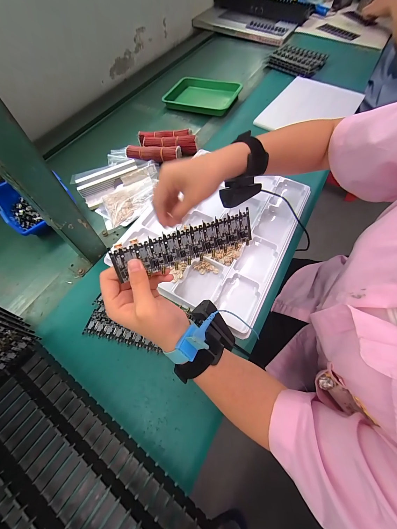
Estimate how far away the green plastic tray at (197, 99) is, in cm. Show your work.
Endpoints: (167, 92), (235, 100)
Real size ≈ 21.7 cm
Apparent size = √((235 - 167)² + (100 - 92)²) = 68 px
Focal length ≈ 210 px
Depth = focal length × real size / apparent size = 210 × 21.7 / 68 = 67.0 cm
